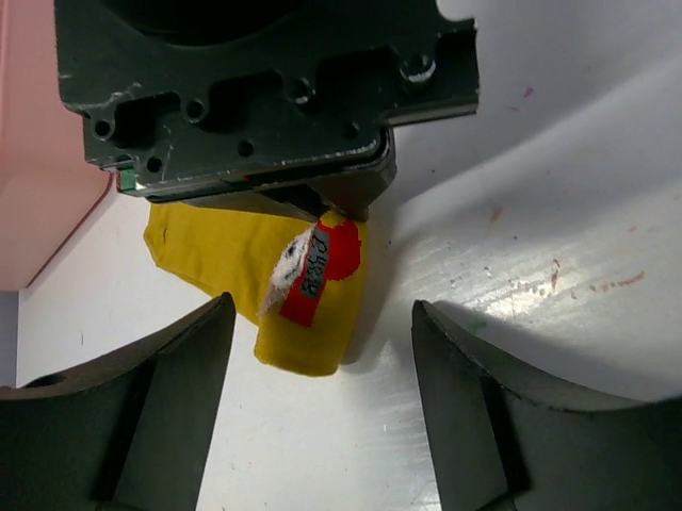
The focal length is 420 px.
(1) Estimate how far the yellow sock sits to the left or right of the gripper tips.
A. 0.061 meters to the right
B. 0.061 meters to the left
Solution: B
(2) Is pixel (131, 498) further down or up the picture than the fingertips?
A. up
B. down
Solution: B
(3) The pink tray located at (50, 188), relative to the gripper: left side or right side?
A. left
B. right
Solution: A
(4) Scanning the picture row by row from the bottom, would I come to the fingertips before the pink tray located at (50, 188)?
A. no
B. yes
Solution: B
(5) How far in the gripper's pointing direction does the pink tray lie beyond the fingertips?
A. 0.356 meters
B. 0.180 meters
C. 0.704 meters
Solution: B
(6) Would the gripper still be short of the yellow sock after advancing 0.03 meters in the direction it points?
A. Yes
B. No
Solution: A
